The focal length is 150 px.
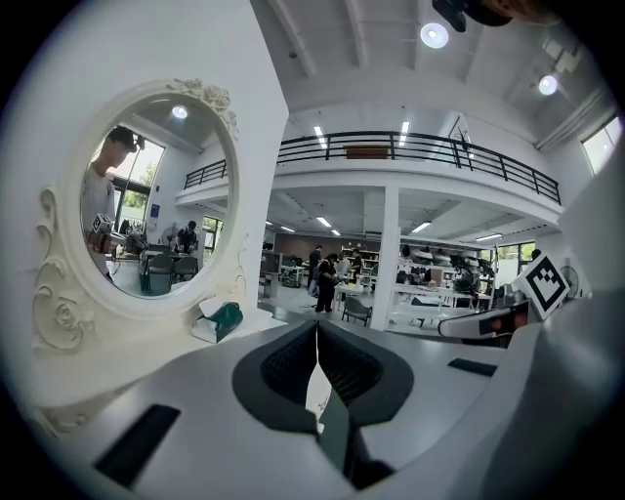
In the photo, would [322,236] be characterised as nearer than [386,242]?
No

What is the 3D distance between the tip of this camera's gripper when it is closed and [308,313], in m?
3.121

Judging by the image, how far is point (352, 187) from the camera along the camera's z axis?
2355 millimetres

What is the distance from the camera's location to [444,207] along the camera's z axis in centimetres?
254.1

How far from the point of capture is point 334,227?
188.14 inches

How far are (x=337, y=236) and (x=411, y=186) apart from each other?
10.218ft

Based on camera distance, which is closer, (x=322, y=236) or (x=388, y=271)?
(x=388, y=271)

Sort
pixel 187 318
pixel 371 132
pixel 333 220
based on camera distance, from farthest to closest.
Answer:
pixel 333 220 → pixel 371 132 → pixel 187 318

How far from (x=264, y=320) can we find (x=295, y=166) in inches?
108.94

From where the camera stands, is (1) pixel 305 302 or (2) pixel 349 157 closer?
(2) pixel 349 157

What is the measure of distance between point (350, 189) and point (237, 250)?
238.0 cm

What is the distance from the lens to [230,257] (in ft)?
1.592

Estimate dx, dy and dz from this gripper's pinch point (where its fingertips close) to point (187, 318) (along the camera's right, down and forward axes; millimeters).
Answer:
(-368, 147, 215)

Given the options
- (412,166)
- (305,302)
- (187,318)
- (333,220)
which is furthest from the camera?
(333,220)

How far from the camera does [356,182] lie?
224.1cm

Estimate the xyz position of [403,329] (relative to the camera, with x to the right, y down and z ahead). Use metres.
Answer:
(1.717, 1.526, 2.340)

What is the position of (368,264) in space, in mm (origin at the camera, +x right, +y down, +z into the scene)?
(1898, 508, 4862)

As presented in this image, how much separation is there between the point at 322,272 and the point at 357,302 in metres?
1.095

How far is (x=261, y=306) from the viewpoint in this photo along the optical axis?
282.5 centimetres

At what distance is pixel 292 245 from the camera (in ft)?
17.191

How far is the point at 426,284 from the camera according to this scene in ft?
7.508

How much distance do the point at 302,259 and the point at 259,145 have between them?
182.36 inches

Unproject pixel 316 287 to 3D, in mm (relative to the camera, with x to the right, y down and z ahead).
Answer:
(82, 879, 3317)

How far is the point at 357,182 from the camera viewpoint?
7.332 feet

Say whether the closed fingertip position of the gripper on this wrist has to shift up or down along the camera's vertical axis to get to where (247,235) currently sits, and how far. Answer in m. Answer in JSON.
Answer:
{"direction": "up", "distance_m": 0.108}

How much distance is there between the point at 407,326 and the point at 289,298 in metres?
2.865

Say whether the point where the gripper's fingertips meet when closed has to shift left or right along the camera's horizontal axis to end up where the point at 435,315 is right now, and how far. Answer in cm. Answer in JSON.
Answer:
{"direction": "right", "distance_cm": 213.9}
